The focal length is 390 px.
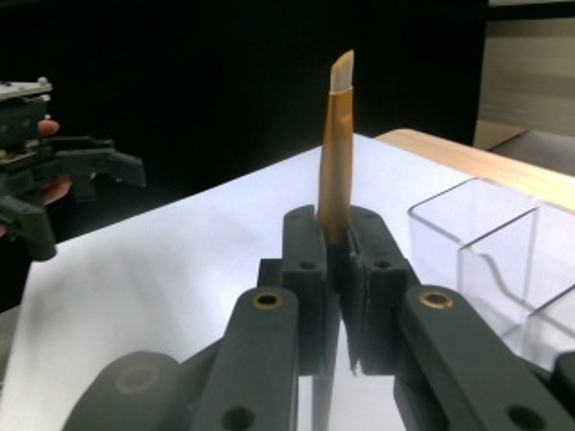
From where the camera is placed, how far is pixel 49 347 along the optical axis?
34.9 centimetres

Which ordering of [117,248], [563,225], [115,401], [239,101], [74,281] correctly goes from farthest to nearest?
1. [239,101]
2. [117,248]
3. [74,281]
4. [563,225]
5. [115,401]

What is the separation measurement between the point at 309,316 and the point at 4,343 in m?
1.823

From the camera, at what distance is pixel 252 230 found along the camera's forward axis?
44.5 centimetres

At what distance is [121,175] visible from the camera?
1.157 ft

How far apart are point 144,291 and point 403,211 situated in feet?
0.913

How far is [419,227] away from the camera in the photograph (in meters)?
0.225

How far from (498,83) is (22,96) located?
163.2 cm

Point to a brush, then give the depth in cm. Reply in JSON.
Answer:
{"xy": [335, 149], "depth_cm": 8.8}

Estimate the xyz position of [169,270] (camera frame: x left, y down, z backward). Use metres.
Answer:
(0.123, 0.057, -0.412)

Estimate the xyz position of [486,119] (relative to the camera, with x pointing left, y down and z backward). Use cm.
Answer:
(-83.6, -40.5, -161.6)

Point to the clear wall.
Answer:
[491,243]

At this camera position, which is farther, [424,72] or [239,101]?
[424,72]

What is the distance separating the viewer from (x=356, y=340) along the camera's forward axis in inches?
3.23

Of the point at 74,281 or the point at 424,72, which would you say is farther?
the point at 424,72

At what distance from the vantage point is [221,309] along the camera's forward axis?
1.124ft

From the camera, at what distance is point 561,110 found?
1.344 m

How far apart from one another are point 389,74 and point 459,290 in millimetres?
1043

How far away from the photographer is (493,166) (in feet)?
1.627
